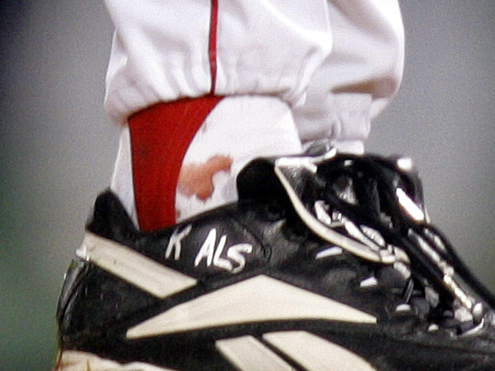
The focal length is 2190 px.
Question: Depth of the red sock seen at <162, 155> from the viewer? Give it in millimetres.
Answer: About 1227 millimetres.

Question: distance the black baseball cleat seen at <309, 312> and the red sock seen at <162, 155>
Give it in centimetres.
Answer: About 13.2 centimetres, straight-line.

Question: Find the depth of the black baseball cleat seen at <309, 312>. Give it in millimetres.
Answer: Close to 1171 millimetres.

